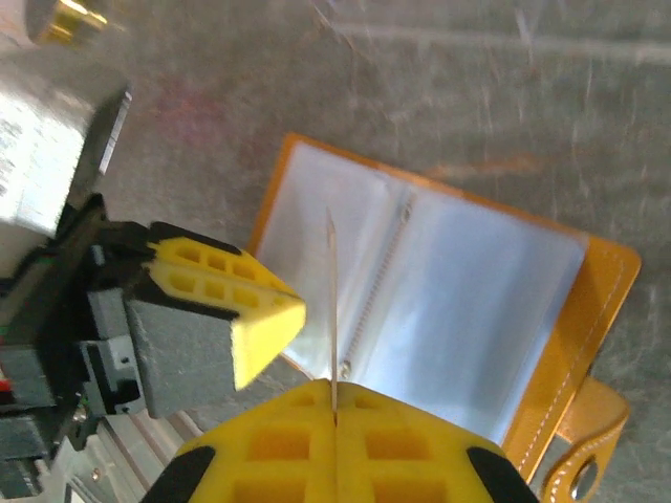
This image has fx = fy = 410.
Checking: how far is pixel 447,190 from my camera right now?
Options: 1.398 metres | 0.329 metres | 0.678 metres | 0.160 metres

0.160 metres

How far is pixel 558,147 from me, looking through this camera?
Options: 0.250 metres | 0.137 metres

0.137 metres

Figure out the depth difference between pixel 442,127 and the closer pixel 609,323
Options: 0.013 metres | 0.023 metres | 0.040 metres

0.040 metres

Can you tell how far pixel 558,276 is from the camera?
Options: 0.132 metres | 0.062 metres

0.132 metres

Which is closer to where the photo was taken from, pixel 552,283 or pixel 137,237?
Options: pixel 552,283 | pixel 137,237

pixel 552,283

